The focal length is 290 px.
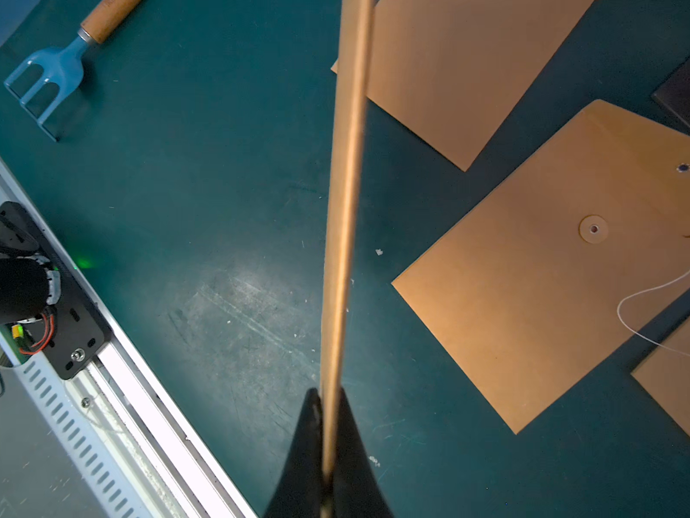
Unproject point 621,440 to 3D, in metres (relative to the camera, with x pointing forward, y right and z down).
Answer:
(0.291, 0.243, 0.149)

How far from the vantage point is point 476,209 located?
294 mm

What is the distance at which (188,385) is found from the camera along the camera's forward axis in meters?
0.31

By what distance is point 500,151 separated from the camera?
0.29 m

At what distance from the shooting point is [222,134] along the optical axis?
0.31m

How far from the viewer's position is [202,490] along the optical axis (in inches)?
11.99

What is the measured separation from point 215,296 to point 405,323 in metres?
0.20

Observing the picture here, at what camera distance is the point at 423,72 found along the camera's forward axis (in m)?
0.30

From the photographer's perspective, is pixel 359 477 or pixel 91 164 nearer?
pixel 359 477

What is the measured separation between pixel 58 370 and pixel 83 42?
34.9cm

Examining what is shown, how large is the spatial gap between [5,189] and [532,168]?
0.59 m

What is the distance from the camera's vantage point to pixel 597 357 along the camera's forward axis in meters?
0.29

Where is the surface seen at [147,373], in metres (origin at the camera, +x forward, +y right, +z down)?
(0.308, -0.218, 0.116)

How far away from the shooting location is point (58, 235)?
31.3cm

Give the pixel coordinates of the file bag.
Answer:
[346, 179]

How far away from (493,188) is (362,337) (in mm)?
187

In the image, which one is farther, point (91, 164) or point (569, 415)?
point (91, 164)

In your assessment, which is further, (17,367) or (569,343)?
(17,367)

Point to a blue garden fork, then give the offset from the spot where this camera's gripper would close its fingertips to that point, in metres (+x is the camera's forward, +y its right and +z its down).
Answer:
(57, 67), offset (0.195, -0.322, -0.248)
